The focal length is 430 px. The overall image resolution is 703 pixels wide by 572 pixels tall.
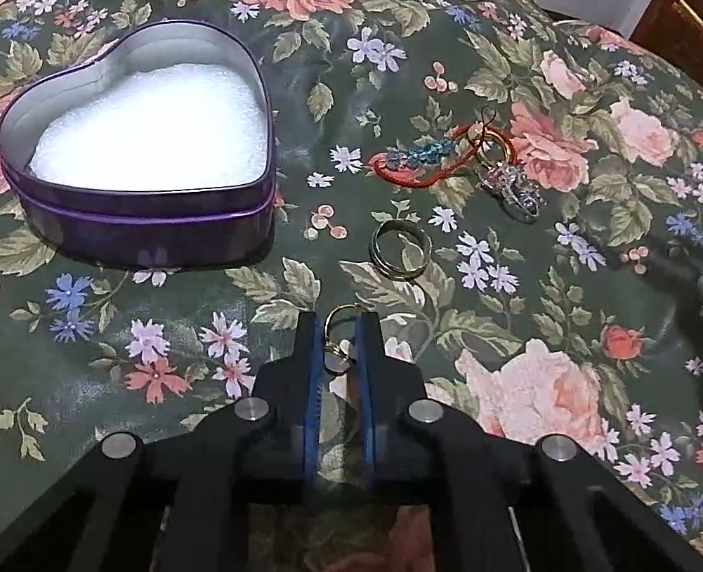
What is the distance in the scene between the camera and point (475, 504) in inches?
2.35

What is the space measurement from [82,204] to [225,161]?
0.04 meters

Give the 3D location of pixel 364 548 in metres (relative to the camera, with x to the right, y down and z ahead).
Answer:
(0.004, 0.068, 0.096)

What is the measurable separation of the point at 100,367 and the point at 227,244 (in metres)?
0.05

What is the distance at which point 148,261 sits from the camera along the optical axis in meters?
0.12

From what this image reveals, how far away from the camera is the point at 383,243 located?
153mm

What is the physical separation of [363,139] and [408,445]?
140mm

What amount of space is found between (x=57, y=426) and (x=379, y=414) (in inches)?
3.23

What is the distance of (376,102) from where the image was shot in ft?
0.61

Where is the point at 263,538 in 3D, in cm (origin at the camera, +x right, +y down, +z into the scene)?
(-2.1, 6.3, 9.2)

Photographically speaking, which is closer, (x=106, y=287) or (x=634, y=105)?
(x=106, y=287)

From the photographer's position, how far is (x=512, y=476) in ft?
0.23

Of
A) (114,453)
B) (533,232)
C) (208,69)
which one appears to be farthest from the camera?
(533,232)

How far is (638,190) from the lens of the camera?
18.9 cm

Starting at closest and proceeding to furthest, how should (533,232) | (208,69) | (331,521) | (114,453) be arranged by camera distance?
(114,453) < (331,521) < (208,69) < (533,232)

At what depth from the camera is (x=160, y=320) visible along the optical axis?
0.384 feet

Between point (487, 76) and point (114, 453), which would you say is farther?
point (487, 76)

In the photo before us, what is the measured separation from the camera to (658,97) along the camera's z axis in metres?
0.21

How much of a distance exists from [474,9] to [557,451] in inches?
9.91

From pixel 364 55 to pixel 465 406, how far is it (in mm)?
161

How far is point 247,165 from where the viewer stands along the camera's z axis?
0.12m

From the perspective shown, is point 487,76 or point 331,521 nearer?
point 331,521

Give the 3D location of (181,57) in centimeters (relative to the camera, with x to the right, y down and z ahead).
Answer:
(-6.8, -8.8, 14.4)
